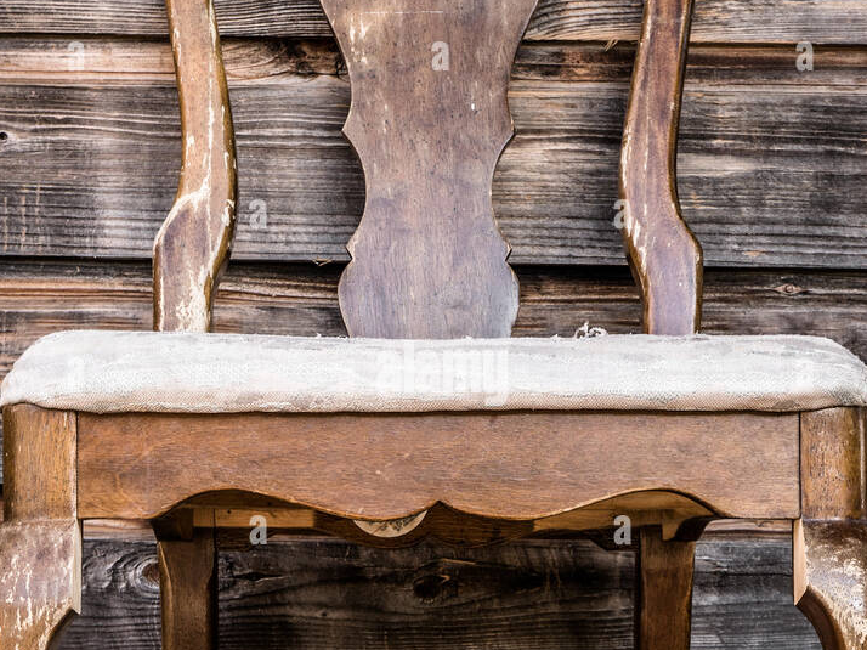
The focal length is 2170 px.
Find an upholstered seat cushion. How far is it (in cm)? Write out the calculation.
Position in the image: (434, 372)
Edge pixels: (9, 378), (866, 372)
Size in the image = sqrt((866 - 9)^2 + (378 - 372)^2) = 857 px
Real size ≈ 50.9 cm
Depth = focal length * real size / size in the image = 2170 * 50.9 / 857 = 128.9 cm
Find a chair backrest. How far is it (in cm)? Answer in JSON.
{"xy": [429, 17], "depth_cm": 162.1}
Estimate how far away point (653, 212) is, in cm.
159.6
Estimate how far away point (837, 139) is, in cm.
175.5
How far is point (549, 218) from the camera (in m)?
1.747
